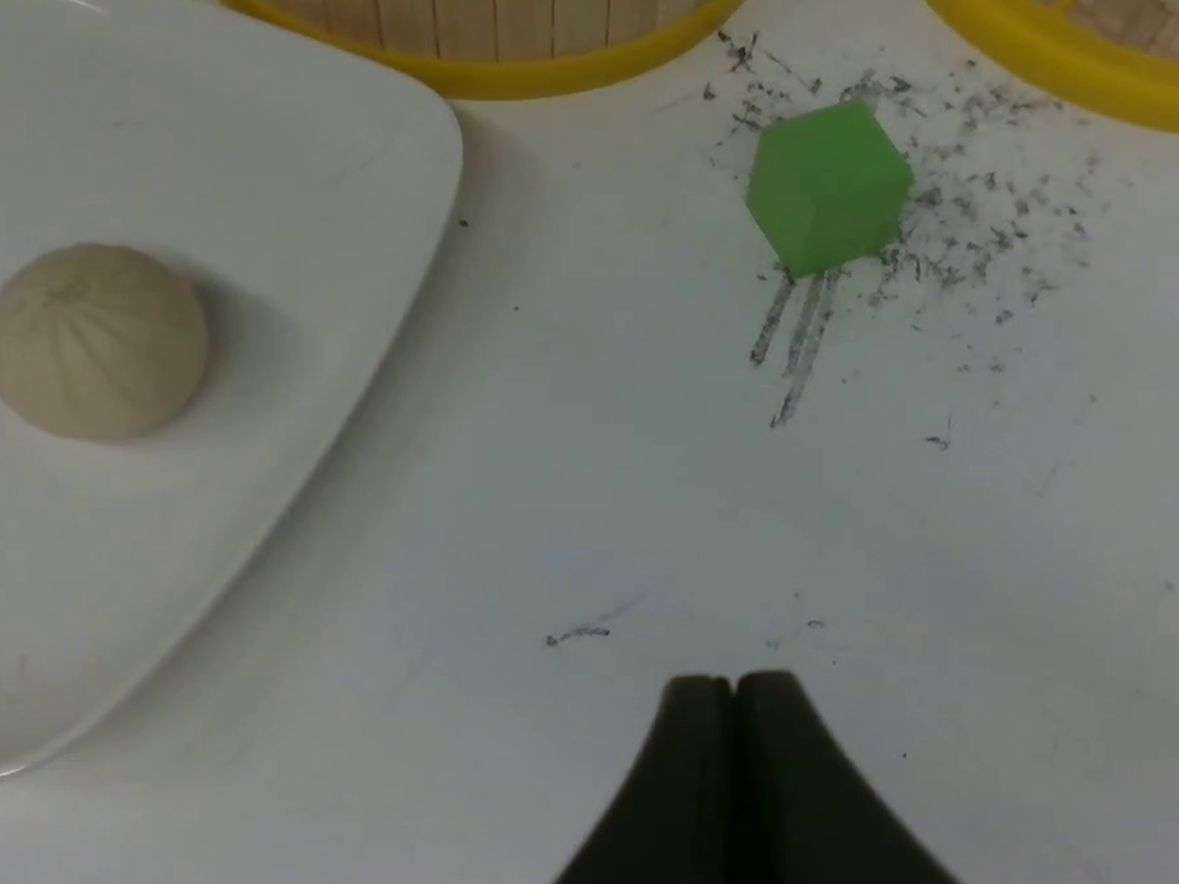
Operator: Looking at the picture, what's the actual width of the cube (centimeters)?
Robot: Close to 4.9 centimeters.
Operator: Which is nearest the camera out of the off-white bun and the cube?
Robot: The off-white bun is nearer.
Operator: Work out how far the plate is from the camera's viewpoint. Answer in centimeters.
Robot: Roughly 36.2 centimeters.
